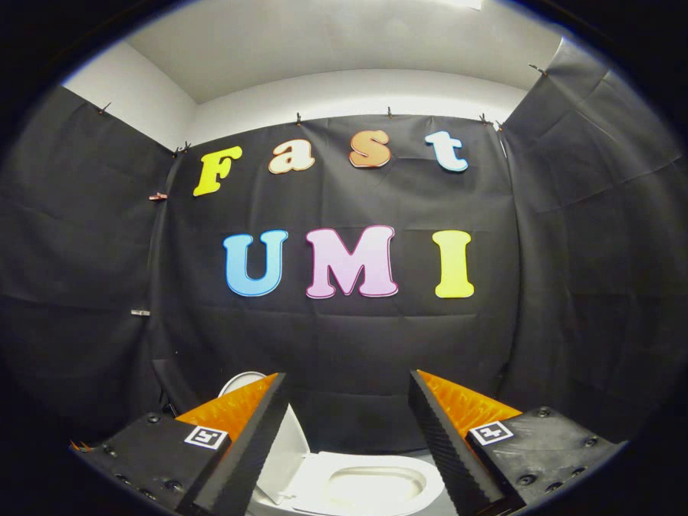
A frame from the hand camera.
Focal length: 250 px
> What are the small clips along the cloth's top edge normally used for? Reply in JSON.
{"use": "holding fabric in place"}
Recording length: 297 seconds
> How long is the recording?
297 seconds
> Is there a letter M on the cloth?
Yes, there is.
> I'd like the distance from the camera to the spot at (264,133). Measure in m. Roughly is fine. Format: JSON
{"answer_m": 1.3}
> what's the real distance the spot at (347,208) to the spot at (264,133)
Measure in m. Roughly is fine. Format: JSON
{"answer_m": 0.8}
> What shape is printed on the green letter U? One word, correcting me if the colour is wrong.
Blue
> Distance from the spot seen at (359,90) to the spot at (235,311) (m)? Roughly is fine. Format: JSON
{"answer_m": 1.8}
